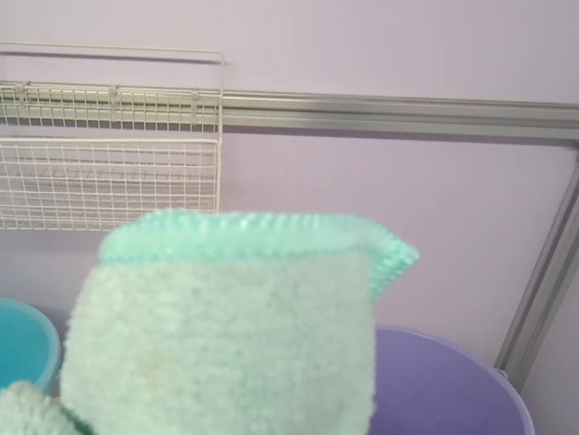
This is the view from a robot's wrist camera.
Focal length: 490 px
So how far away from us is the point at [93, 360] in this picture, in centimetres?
6.9 cm.
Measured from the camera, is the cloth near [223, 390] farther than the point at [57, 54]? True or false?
False.
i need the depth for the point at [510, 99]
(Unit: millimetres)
648 mm.
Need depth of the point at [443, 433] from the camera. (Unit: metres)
0.601 m.
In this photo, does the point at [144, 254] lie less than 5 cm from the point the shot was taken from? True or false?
False.
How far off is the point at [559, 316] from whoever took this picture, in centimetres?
74.0 cm.
